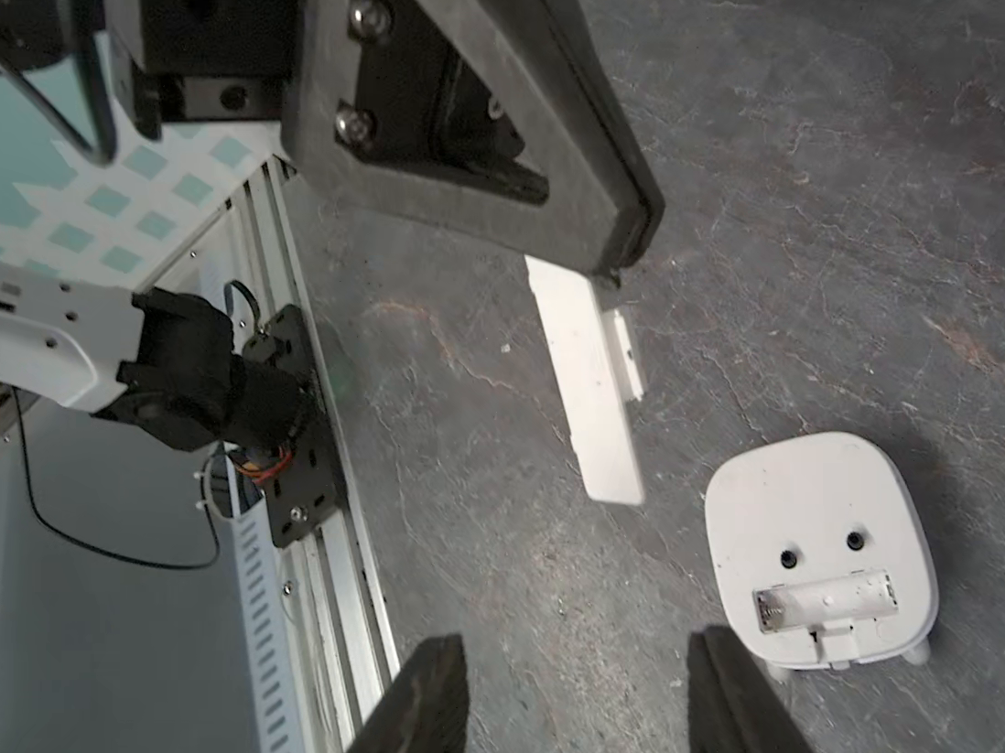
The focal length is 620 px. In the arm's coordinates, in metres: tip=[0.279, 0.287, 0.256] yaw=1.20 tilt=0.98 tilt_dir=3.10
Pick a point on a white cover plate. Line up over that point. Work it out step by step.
White cover plate: at (592, 381)
Going straight down, the gripper lands at: (800, 658)
Offset right in the image ≈ -0.001 m
Offset up in the image ≈ 0.050 m
Image right, in the arm's axes = (cos(yaw), sin(yaw)) = (cos(1.20), sin(1.20)) = (0.362, 0.932)
Image up, in the arm's axes = (-sin(yaw), cos(yaw)) = (-0.932, 0.362)
Move = offset right × image right + offset up × image up = -0.001 × (0.362, 0.932) + 0.050 × (-0.932, 0.362) = (-0.047, 0.017) m
Target = tip + move = (0.279, 0.287) + (-0.047, 0.017) = (0.232, 0.304) m
Distance to move = √((-0.047)² + 0.017²) = 0.050 m
Lined up to begin with (within 0.02 m)? 0.050 ≥ 0.02, so no
